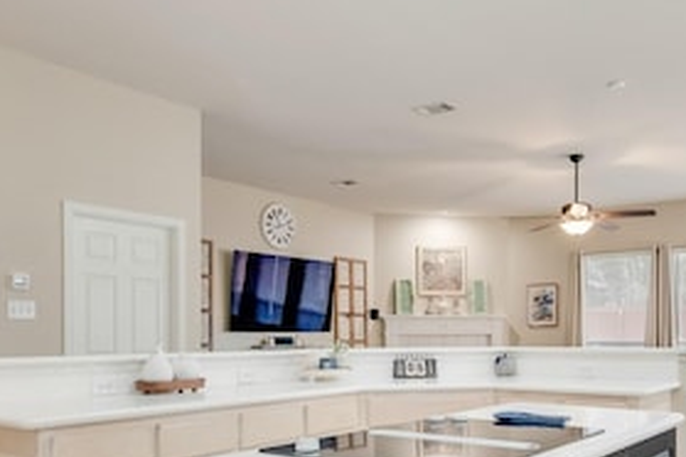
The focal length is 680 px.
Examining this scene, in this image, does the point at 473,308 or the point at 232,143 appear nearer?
the point at 232,143

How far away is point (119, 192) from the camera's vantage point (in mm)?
5056

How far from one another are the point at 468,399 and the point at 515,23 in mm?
2155

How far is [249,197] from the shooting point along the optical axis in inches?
329

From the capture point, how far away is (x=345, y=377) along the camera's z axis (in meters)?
4.10

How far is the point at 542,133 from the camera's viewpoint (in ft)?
19.1

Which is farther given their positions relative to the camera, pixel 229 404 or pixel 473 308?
pixel 473 308

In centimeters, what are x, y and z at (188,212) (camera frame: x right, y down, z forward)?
(-111, -8, 541)

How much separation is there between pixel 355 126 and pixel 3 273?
9.12 ft

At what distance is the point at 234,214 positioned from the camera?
26.9 feet

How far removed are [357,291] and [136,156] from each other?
186 inches

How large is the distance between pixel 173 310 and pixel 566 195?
507 centimetres

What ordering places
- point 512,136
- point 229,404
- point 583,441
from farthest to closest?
1. point 512,136
2. point 229,404
3. point 583,441

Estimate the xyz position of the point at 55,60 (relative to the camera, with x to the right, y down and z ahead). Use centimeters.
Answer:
(-173, -99, 477)

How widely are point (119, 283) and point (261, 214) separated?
138 inches

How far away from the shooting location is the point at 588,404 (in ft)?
11.4

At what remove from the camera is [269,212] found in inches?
335

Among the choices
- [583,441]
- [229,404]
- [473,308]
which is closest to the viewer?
[583,441]

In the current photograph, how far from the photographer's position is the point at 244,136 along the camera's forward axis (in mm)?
6289

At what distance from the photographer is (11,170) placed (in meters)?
4.61

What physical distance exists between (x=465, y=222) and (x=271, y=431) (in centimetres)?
734

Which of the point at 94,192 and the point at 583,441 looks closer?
the point at 583,441

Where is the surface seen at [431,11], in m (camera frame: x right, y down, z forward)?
(0.49, -1.11, 3.75)
